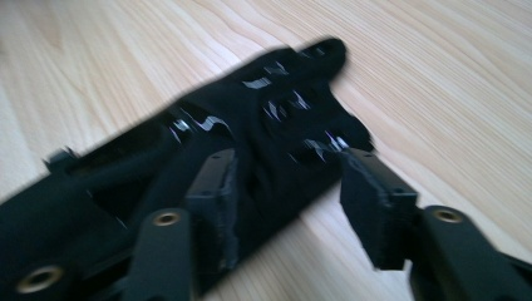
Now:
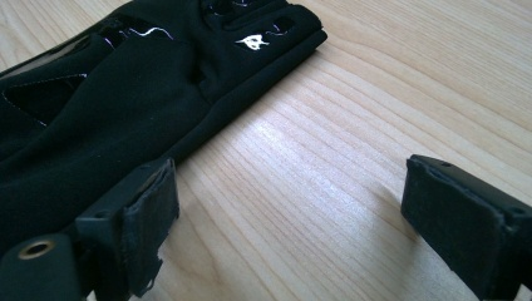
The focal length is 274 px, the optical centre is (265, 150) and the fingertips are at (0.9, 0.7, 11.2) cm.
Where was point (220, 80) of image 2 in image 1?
[273, 191]
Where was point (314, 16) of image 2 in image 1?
[364, 130]
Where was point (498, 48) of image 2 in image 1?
out of view
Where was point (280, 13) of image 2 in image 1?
[333, 124]
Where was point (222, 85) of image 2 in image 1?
[275, 198]
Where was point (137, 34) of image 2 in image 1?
[202, 129]
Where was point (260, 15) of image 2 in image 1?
[314, 124]
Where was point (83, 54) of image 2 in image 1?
[155, 153]
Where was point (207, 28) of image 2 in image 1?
[264, 129]
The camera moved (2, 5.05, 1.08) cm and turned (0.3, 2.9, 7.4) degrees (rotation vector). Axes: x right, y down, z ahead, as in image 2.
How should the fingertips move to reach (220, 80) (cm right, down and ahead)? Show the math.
Match in image 1: (273, 191)
Lens distortion: small
With the camera's turn undone = (273, 191) rotated by (-0.3, -2.9, -7.4) degrees = (264, 192)
Parallax in y = 192 - 80 = 112 px
Pixels from centre = 192 - 150 = 42 px
Depth = (focal length × move down - pixels from centre × move ahead) / parallax = (274 × 5.05 - 42 × 1.08) / 112 = (1383.7 - 45.36) / 112 = 1338.34 / 112 = 11.9 cm
Right of the camera = (x - centre x) × depth / focal length = (220 - 265) × 11.9 / 274 = -2.0 cm
Down from the camera = (y - centre y) × depth / focal length = (80 - 150) × 11.9 / 274 = -3.0 cm
From the fingertips = (right, down, depth) - fingertips = (-2.0, -3.0, 11.9) - (0.9, 0.7, 11.2) = (-2.9, -3.7, 0.7) cm
Between the fingers? no
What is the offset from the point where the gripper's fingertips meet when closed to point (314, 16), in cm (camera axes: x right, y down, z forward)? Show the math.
Match in image 1: (364, 130)
Lens distortion: small
With the camera's turn undone = (364, 130) rotated by (-0.3, -2.9, -7.4) degrees = (345, 120)
Parallax in y = 120 - 16 = 104 px
Pixels from centre = 120 - 150 = -30 px
Depth = (focal length × move down - pixels from centre × move ahead) / parallax = (274 × 5.05 - (-30) × 1.08) / 104 = (1383.7 - (-32.4)) / 104 = 1416.1 / 104 = 13.6 cm
Right of the camera = (x - centre x) × depth / focal length = (314 - 265) × 13.6 / 274 = 2.4 cm
Down from the camera = (y - centre y) × depth / focal length = (16 - 150) × 13.6 / 274 = -6.7 cm
From the fingertips = (right, down, depth) - fingertips = (2.4, -6.7, 13.6) - (0.9, 0.7, 11.2) = (1.5, -7.4, 2.4) cm
Between the fingers? no
